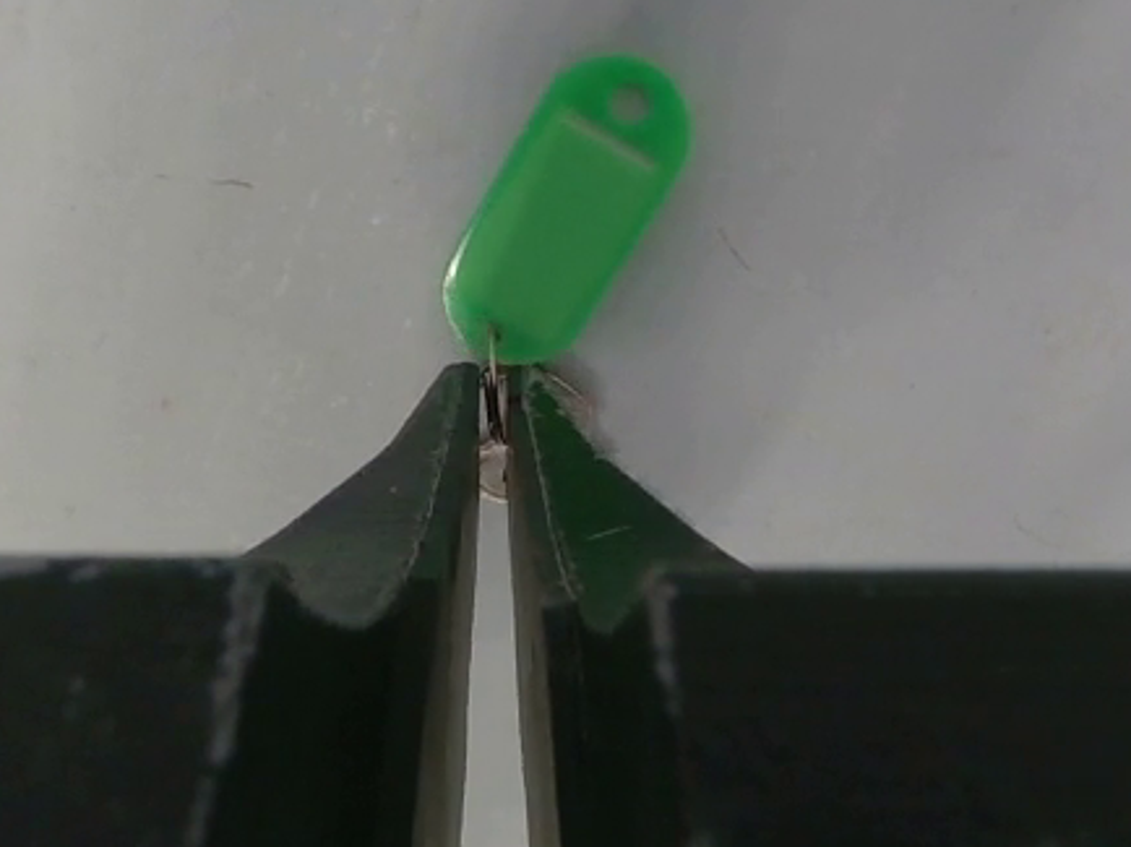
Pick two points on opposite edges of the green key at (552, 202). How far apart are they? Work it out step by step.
Actual size ≈ 2.2 cm
Edges: (501, 172), (630, 250)
Size in pixels = √((630 - 501)² + (250 - 172)²) = 151 px
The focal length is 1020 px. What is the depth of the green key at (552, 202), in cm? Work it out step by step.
Depth = focal length × actual size / size in pixels = 1020 × 2.2 / 151 = 14.9 cm
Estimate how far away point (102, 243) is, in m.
0.16
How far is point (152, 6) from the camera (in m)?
0.15
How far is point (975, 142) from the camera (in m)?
0.14
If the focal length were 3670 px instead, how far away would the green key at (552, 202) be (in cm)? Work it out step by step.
Depth = focal length × actual size / size in pixels = 3670 × 2.2 / 151 = 53.5 cm
